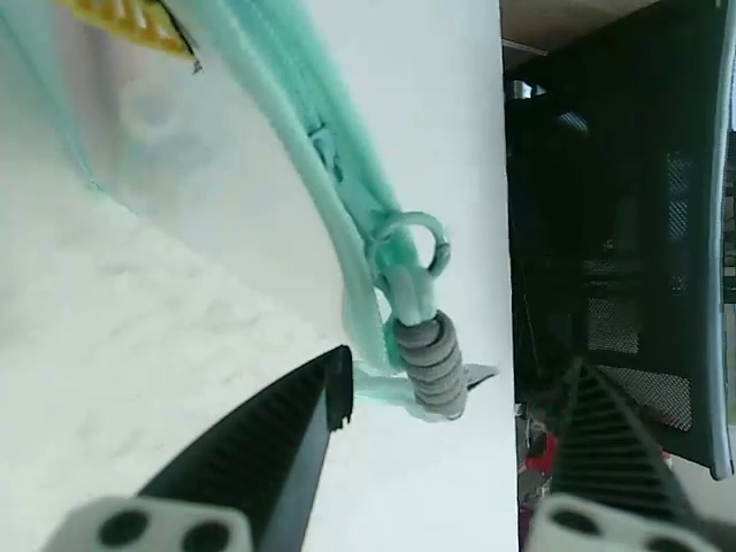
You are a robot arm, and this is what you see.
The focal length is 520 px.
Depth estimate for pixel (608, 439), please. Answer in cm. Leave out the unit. 9.9
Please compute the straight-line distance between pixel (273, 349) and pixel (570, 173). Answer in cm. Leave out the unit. 48.6
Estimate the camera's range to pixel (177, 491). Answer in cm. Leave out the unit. 8.2
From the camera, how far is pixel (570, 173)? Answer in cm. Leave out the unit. 67.5
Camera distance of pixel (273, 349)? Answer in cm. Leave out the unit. 36.3
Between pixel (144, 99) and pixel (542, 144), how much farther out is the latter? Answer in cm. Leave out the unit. 42.6
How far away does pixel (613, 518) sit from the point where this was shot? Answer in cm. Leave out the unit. 7.8
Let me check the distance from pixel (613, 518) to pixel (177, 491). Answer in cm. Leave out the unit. 6.7
